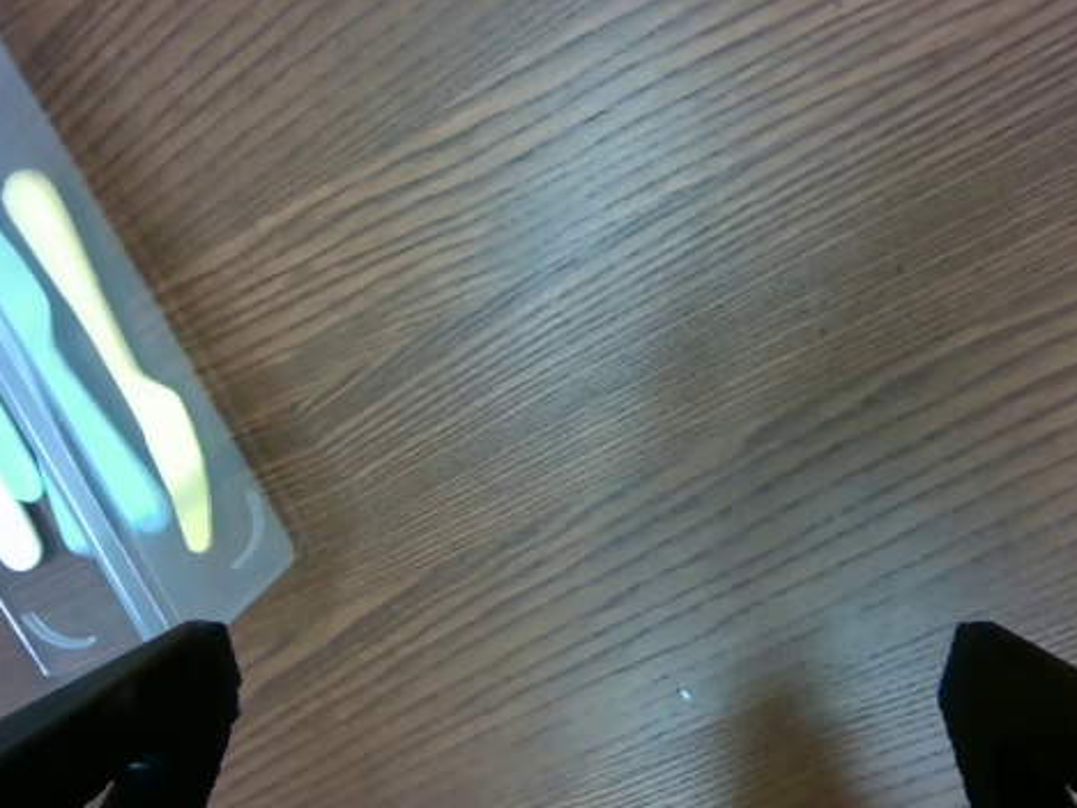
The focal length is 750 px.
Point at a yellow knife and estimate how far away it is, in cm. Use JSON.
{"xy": [28, 194], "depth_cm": 30.6}
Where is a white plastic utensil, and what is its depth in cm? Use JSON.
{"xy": [3, 519], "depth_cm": 34.5}
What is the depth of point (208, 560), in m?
0.34
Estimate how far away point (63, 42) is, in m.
0.31
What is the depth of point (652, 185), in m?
0.28
